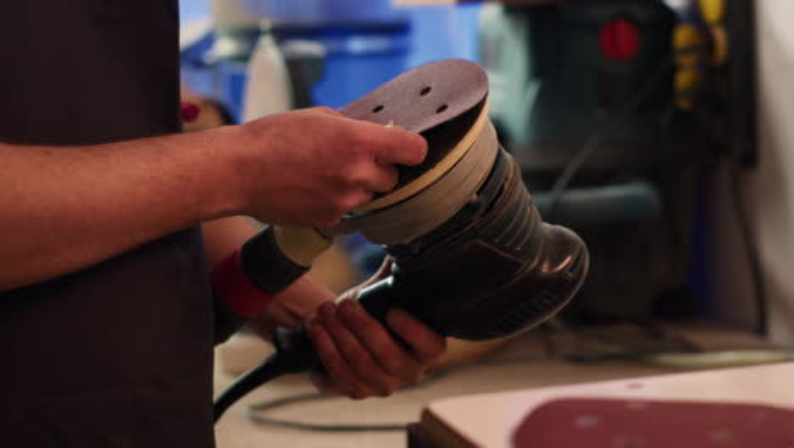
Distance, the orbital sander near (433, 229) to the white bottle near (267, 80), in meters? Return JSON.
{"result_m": 0.95}

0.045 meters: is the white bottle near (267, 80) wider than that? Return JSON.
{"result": true}

